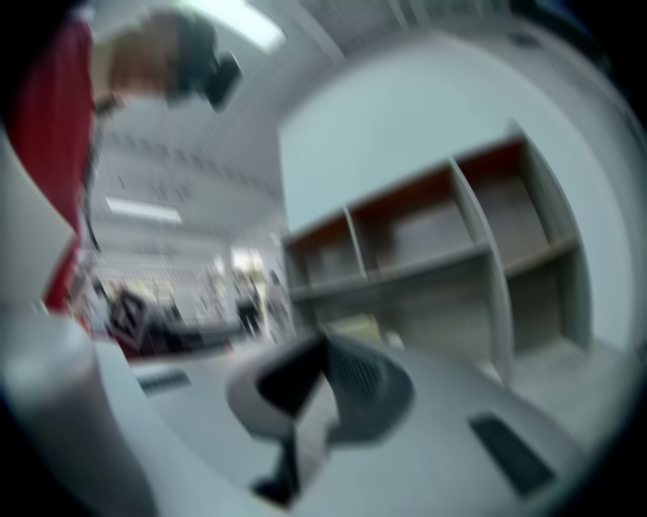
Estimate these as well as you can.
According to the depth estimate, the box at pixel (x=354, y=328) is 0.38 meters from the camera.
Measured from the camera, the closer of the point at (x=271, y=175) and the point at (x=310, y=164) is the point at (x=310, y=164).
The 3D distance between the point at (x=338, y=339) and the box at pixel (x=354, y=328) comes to 0.33 meters.
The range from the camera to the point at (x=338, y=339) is 0.09 meters.
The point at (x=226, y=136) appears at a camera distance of 1.32 meters.
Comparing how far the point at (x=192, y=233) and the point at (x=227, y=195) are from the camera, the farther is the point at (x=192, y=233).
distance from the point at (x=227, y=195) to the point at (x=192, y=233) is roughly 1.58 meters
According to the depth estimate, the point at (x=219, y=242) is 3.69 meters from the camera.
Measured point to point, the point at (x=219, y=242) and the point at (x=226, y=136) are 3.11 meters apart.
